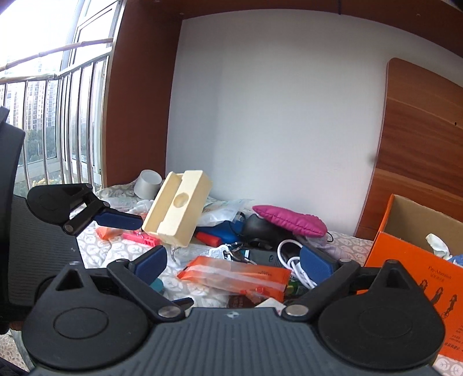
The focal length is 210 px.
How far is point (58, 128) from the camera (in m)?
0.933
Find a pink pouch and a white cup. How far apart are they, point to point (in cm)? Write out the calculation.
Pink pouch: at (289, 220), depth ~ 23.2 cm
White cup: at (148, 184), depth ~ 43.8 cm
Offset across the image ~ 25.3 cm
Depth offset = 43.8 - 23.2 = 20.6 cm
Total distance = sqrt(offset across the image**2 + depth offset**2) = sqrt(25.3**2 + 20.6**2) = 32.6 cm
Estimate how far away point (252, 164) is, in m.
0.453
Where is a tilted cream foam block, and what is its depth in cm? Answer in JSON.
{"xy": [179, 208], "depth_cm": 28.2}
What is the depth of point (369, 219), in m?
0.358
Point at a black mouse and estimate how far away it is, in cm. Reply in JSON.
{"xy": [257, 226], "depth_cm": 27.7}
